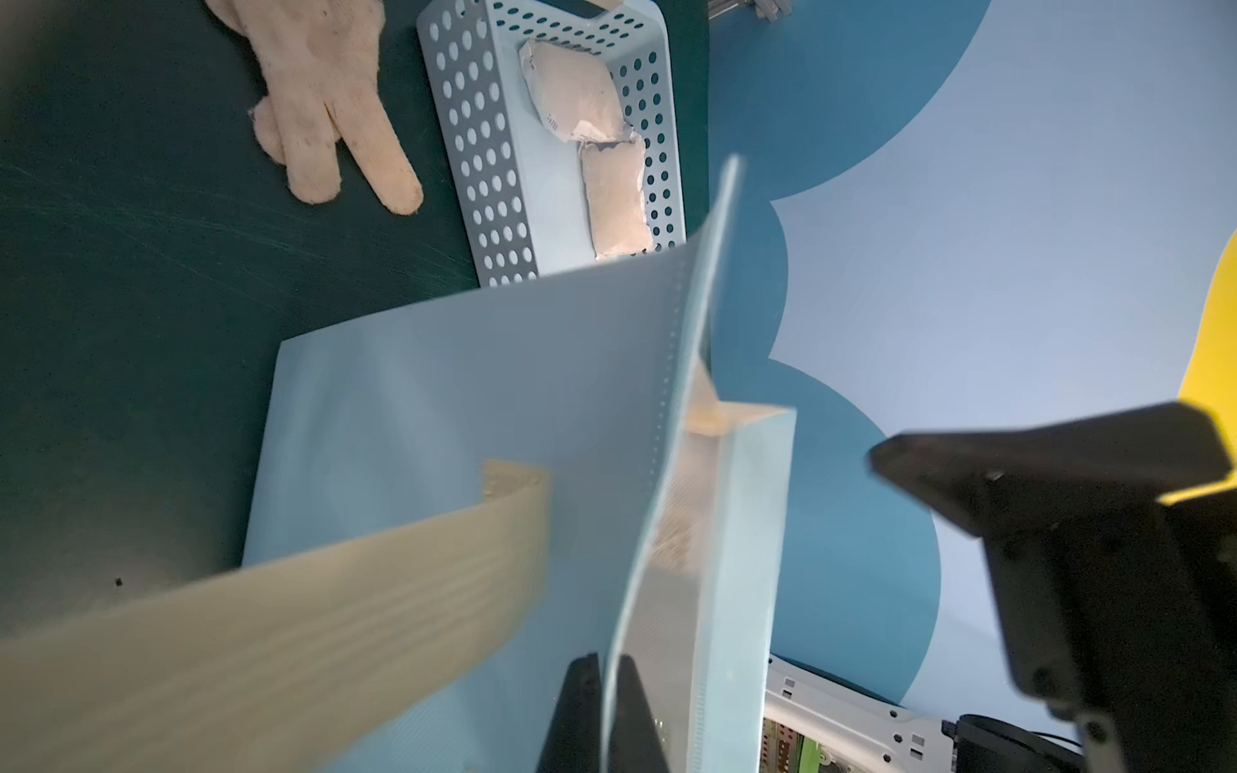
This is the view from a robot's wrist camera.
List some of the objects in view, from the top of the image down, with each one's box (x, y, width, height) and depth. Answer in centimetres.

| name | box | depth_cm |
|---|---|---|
| beige glove | [206, 0, 217, 215] | 24.1 |
| white plastic basket | [417, 0, 269, 287] | 27.8 |

